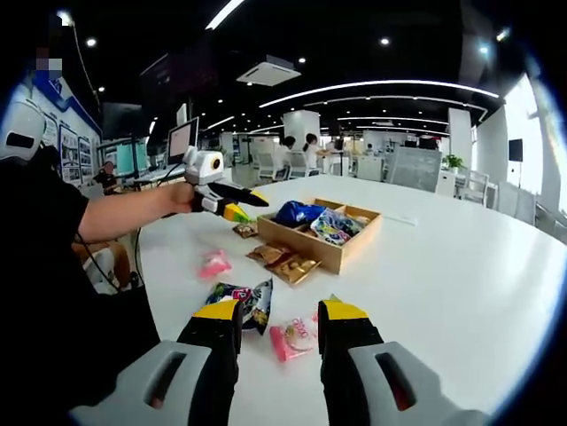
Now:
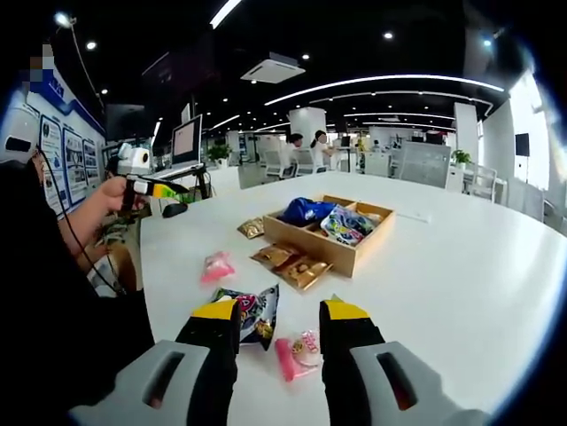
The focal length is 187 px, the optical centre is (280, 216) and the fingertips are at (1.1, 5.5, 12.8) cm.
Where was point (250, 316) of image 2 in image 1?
[247, 306]
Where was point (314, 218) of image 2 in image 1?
[304, 220]
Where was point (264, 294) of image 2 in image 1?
[259, 287]
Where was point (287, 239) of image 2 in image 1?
[279, 238]
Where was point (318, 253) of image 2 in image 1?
[308, 252]
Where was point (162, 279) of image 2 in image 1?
[162, 275]
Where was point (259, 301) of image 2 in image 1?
[254, 293]
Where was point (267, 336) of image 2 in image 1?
[263, 323]
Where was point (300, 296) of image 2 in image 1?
[292, 290]
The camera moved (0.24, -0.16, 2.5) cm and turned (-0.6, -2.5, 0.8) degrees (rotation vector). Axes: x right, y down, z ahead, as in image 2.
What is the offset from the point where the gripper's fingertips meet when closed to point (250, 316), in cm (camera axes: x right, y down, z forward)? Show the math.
Match in image 1: (247, 306)
Lens distortion: too large to triangulate
Depth ≈ 16.5 cm
Right of the camera ≈ -3.0 cm
Down from the camera ≈ 9.9 cm
Offset = (right, down, depth) - fingertips = (-3.0, 9.9, 16.5) - (1.1, 5.5, 12.8) = (-4.1, 4.4, 3.7) cm
Would the fingertips close on that exact spot? no
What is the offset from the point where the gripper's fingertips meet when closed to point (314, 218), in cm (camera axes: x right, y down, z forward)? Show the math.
Match in image 1: (304, 220)
Lens distortion: small
Without the rotation = (304, 220) rotated by (0.6, 2.5, -0.8) degrees = (312, 218)
Parallax in x = 312 - 314 = -2 px, too small to triangulate
Depth ≈ 31.1 cm
Right of the camera = (x - centre x) × depth / focal length = (314 - 280) × 31.1 / 187 = 5.7 cm
Down from the camera = (y - centre y) × depth / focal length = (218 - 216) × 31.1 / 187 = 0.3 cm
Offset = (right, down, depth) - fingertips = (5.7, 0.3, 31.1) - (1.1, 5.5, 12.8) = (4.6, -5.2, 18.3) cm
Would the fingertips close on that exact spot? no
